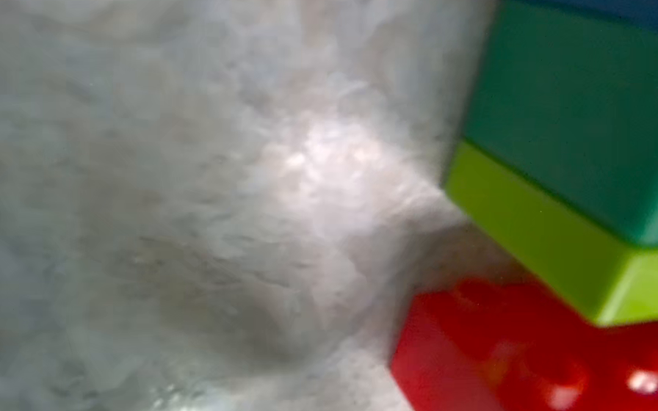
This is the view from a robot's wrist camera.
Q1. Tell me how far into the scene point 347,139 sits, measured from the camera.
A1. That's 75 millimeters.

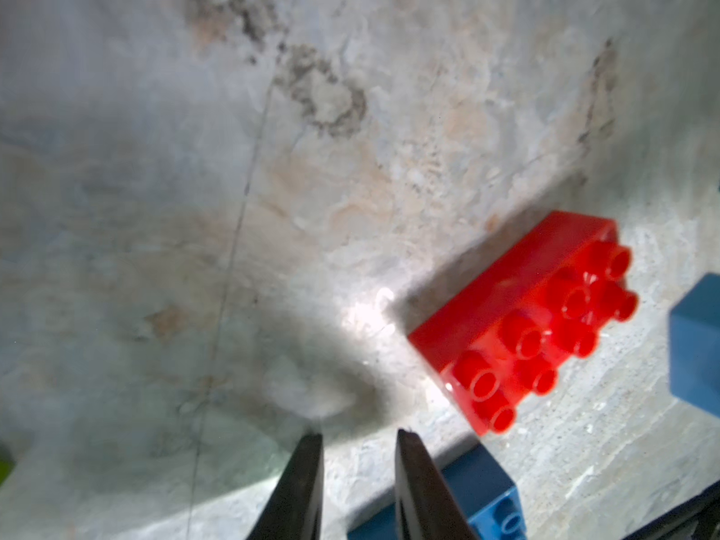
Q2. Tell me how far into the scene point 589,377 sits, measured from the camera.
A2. That's 135 millimeters.

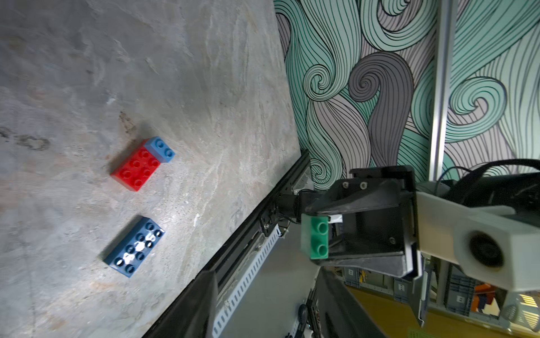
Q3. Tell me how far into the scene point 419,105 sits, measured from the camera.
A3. That's 554 millimeters.

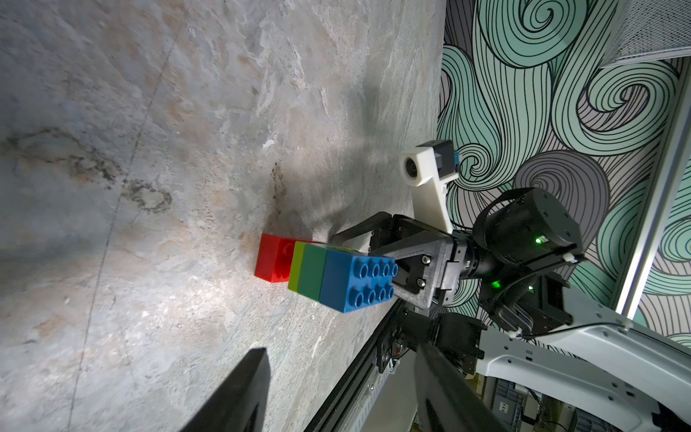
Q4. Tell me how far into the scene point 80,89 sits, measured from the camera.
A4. That's 99 millimeters.

